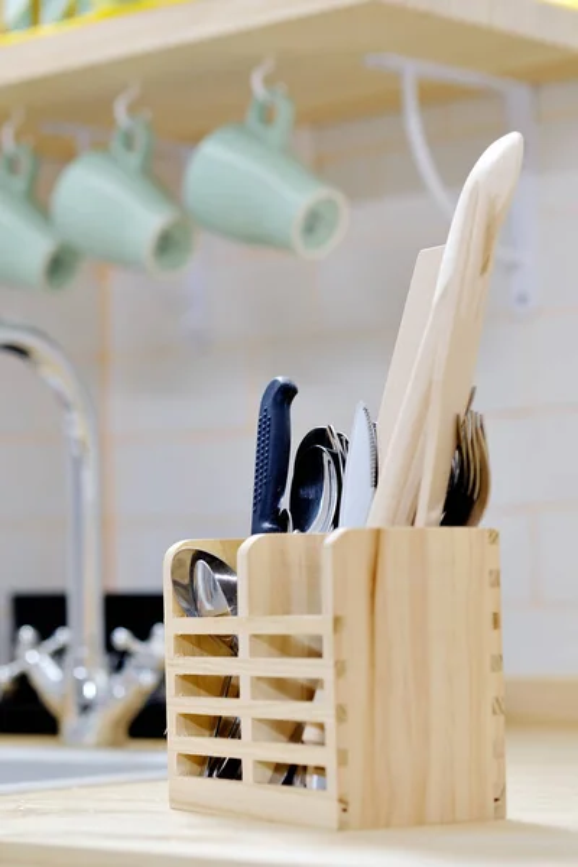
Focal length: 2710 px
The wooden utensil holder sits 1.3 m from the camera.
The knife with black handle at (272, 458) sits 1.3 m from the camera.
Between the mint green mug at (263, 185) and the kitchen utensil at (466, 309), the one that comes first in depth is the kitchen utensil.
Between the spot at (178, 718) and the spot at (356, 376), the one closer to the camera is the spot at (178, 718).
